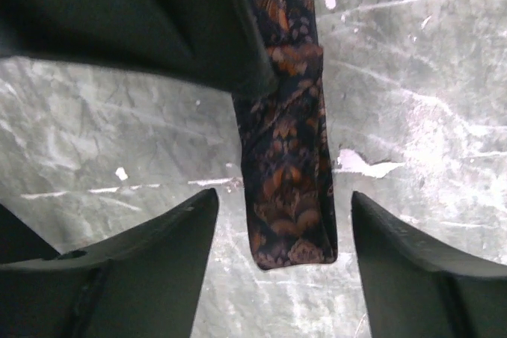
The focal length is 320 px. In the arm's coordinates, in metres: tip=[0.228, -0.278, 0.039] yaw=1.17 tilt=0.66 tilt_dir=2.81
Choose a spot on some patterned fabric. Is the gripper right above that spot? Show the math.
Patterned fabric: pixel (285, 161)
Where the gripper would land: (283, 198)
Gap right in the picture ≈ 0.001 m
Gap up in the picture ≈ 0.020 m
Picture right, in the arm's axes = (cos(yaw), sin(yaw)) = (cos(1.17), sin(1.17)) = (0.390, 0.921)
Picture up, in the arm's axes = (-sin(yaw), cos(yaw)) = (-0.921, 0.390)
Move = gap right × picture right + gap up × picture up = 0.001 × (0.390, 0.921) + 0.020 × (-0.921, 0.390) = (-0.018, 0.009) m
New position = tip + move = (0.228, -0.278) + (-0.018, 0.009) = (0.210, -0.269) m
Distance to move = √((-0.018)² + 0.009²) = 0.02012 m
Lined up (within 0.02 m)? 0.02012 ≥ 0.02, so no
